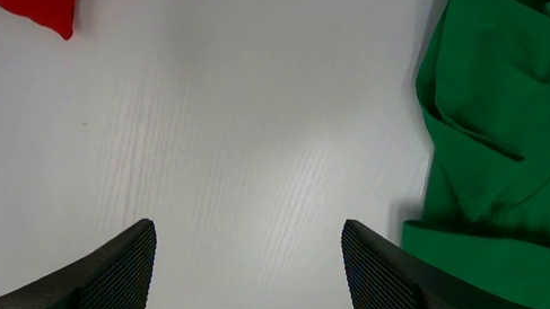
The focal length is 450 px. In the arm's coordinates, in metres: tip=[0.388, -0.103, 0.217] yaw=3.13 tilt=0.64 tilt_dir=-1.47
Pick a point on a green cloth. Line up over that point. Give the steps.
Green cloth: pixel (518, 74)
Going straight down, the gripper lands at: (272, 140)
Error right in the image ~ 0.165 m
Error up in the image ~ 0.051 m
Image right, in the arm's axes = (cos(yaw), sin(yaw)) = (cos(3.13), sin(3.13)) = (-1.000, 0.012)
Image up, in the arm's axes = (-sin(yaw), cos(yaw)) = (-0.012, -1.000)
Move = error right * image right + error up * image up = 0.165 * (-1.000, 0.012) + 0.051 * (-0.012, -1.000) = (-0.166, -0.049) m
Goal = tip + move = (0.388, -0.103) + (-0.166, -0.049) = (0.222, -0.152) m
Distance to move = sqrt((-0.166)**2 + (-0.049)**2) = 0.173 m
Already lined up (within 0.02 m)? 0.173 >= 0.02, so no
